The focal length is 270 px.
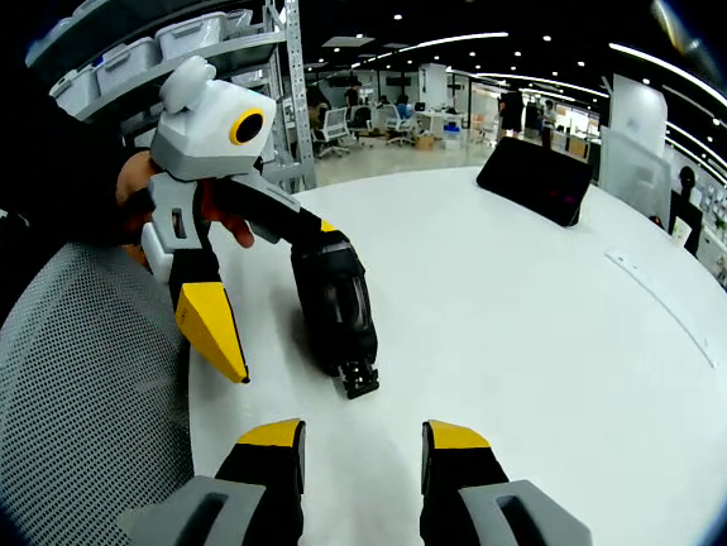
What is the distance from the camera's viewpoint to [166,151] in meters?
0.122

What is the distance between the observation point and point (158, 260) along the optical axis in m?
0.102

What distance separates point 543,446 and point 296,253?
22.9cm

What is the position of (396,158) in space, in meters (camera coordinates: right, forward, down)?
(0.444, 3.394, -1.562)

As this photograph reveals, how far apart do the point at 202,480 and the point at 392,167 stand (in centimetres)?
335.2

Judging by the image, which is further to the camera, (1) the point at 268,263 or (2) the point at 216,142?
(1) the point at 268,263

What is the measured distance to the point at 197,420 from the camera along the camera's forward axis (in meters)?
0.158

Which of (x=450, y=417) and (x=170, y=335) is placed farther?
(x=170, y=335)

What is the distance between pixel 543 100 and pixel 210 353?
610.0 centimetres

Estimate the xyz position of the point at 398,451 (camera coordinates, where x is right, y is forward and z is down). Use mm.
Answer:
(23, 142, 114)

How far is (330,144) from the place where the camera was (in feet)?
12.901

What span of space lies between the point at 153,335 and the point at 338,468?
21.3 centimetres

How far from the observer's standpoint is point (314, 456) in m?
0.142

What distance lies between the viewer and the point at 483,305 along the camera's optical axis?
23.9 centimetres

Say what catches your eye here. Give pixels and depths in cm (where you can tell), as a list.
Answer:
- mesh chair (71,387)
- case (336,300): 17.8 cm

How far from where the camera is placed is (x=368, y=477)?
5.12 inches

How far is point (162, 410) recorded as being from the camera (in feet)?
0.521

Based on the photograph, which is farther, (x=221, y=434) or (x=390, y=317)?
(x=390, y=317)
